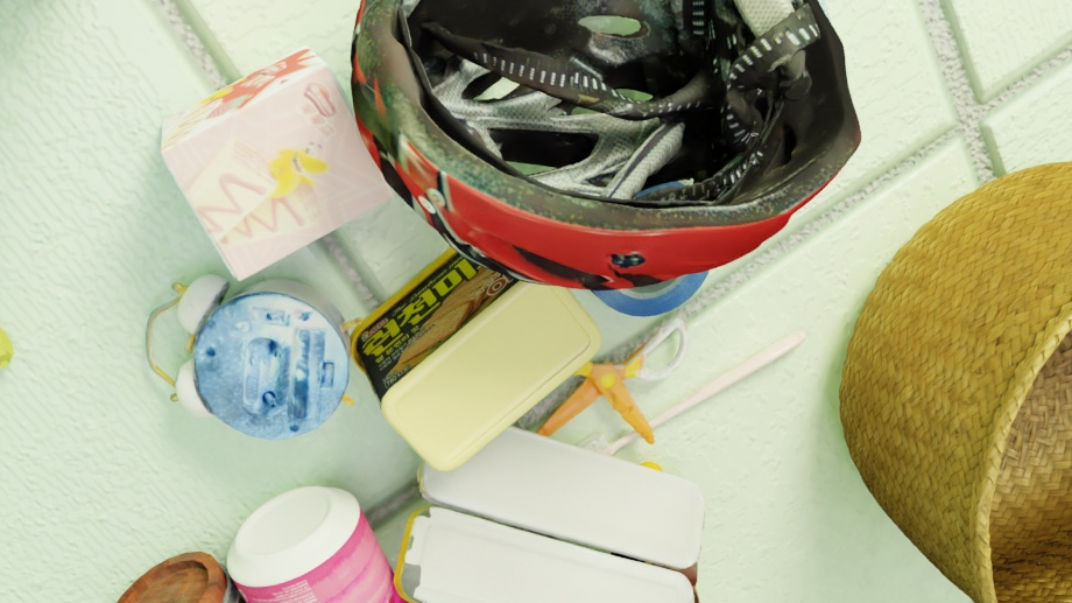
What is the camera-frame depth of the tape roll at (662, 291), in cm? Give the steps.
Opposite edges: (684, 179), (613, 309)
Physical size across the line of sight ≈ 9.5 cm
Size in pixels = sqrt((684 - 613)^2 + (309 - 179)^2) = 148 px
Focal length ≈ 1070 px
Distance from the camera = focal length * physical size / size in pixels = 1070 * 9.5 / 148 = 68.7 cm
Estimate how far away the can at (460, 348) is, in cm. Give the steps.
Opposite edges: (393, 429), (567, 289)
Physical size across the line of sight ≈ 13.2 cm
Size in pixels = sqrt((567 - 393)^2 + (429 - 289)^2) = 223 px
Distance from the camera = focal length * physical size / size in pixels = 1070 * 13.2 / 223 = 63.3 cm
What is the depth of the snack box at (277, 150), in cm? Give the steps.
Opposite edges: (188, 203), (353, 113)
Physical size across the line of sight ≈ 10.0 cm
Size in pixels = sqrt((353 - 188)^2 + (203 - 113)^2) = 188 px
Distance from the camera = focal length * physical size / size in pixels = 1070 * 10.0 / 188 = 56.9 cm
